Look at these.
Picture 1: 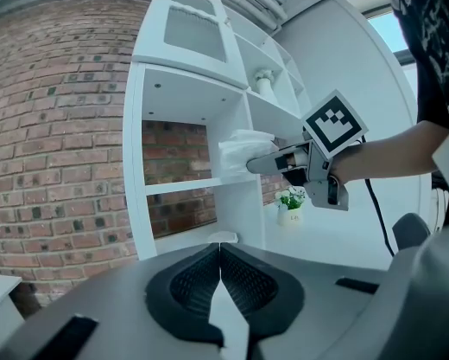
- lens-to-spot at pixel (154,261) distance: 7.3 centimeters
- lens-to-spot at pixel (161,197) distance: 46.7 centimeters
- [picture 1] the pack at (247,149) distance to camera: 22.7 centimeters
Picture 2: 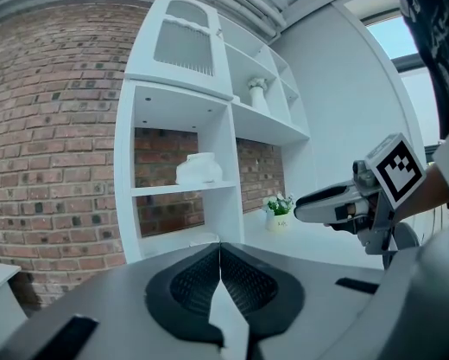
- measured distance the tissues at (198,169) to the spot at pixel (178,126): 26.4 centimeters
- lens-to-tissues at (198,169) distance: 30.4 centimeters
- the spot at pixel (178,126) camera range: 46.2 centimeters
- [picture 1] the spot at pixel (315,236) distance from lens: 41.5 centimeters
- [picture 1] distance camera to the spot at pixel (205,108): 37.7 centimeters
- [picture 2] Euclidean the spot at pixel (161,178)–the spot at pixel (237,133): 42.5 centimeters
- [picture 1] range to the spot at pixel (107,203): 35.4 centimeters
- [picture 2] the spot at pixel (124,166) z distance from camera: 20.4 centimeters
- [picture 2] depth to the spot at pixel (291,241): 45.2 centimeters
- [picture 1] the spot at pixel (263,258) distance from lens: 7.8 centimeters
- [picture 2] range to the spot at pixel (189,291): 6.6 centimeters
